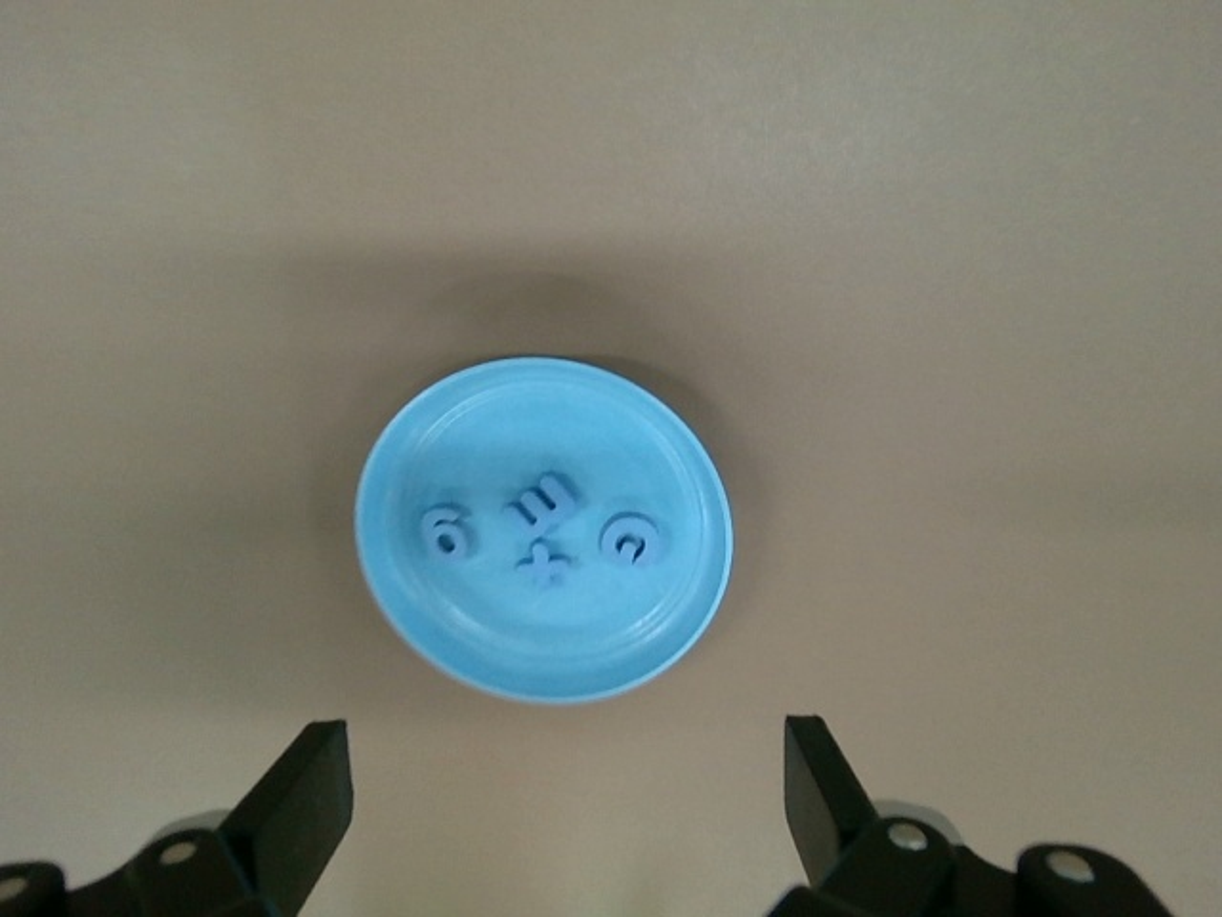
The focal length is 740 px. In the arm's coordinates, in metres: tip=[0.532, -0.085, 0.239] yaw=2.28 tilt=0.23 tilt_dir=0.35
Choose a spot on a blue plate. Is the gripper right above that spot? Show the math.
Blue plate: pixel (556, 409)
Going straight down, the gripper lands at: (625, 431)
Gap right in the image: about -0.036 m
Gap up in the image: about 0.011 m
Image right, in the arm's axes = (cos(yaw), sin(yaw)) = (cos(2.28), sin(2.28)) = (-0.651, 0.759)
Image up, in the arm's axes = (-sin(yaw), cos(yaw)) = (-0.759, -0.651)
Move = gap right * image right + gap up * image up = -0.036 * (-0.651, 0.759) + 0.011 * (-0.759, -0.651) = (0.015, -0.034) m
Goal = tip + move = (0.532, -0.085) + (0.015, -0.034) = (0.547, -0.119) m
Length of the move = sqrt(0.015^2 + (-0.034)^2) = 0.037 m
Lined up (within 0.02 m)? 0.037 >= 0.02, so no
